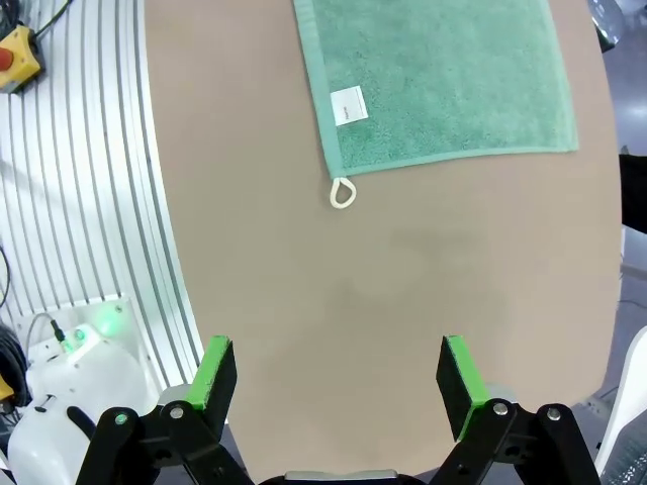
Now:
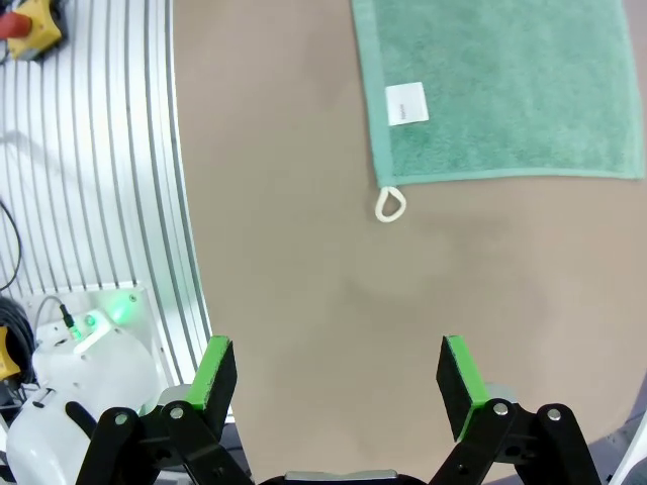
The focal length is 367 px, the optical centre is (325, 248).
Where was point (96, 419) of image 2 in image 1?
[95, 421]
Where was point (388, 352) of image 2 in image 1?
[357, 327]
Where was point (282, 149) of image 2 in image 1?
[246, 153]
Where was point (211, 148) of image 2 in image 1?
[185, 157]
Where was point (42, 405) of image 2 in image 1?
[44, 410]
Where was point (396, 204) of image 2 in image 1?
[348, 192]
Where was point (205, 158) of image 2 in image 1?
[180, 166]
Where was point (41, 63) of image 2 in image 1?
[22, 95]
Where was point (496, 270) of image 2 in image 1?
[446, 244]
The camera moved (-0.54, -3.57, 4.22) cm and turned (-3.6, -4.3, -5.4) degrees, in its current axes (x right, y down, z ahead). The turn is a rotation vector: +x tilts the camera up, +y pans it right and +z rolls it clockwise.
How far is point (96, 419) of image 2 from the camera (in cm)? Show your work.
Match in image 1: (95, 421)
Lens distortion: too large to triangulate
Estimated depth ≈ 31.7 cm
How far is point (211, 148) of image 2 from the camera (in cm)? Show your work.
Match in image 1: (185, 157)
Lens distortion: too large to triangulate
Estimated depth ≈ 28.6 cm
